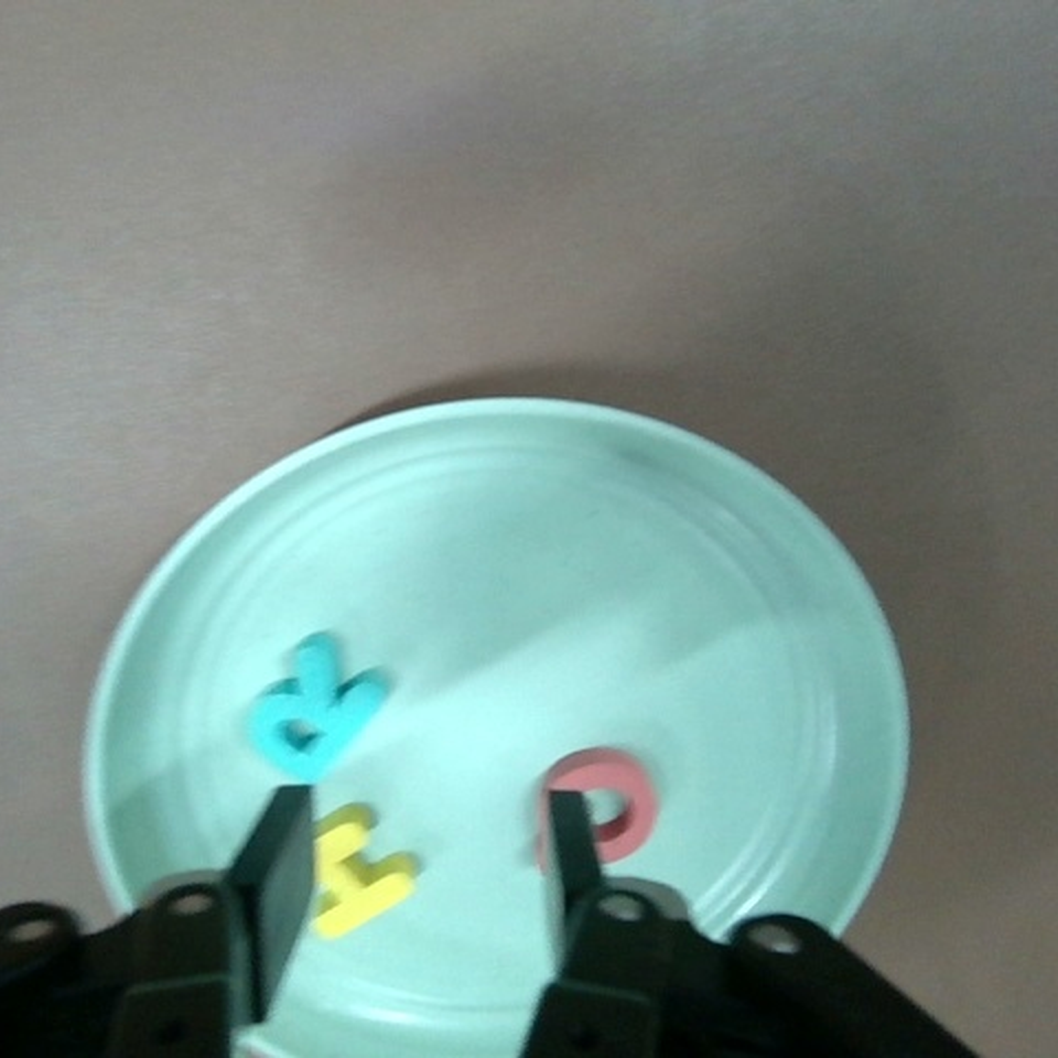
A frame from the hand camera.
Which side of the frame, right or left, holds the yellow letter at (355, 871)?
left
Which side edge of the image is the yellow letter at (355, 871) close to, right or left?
left
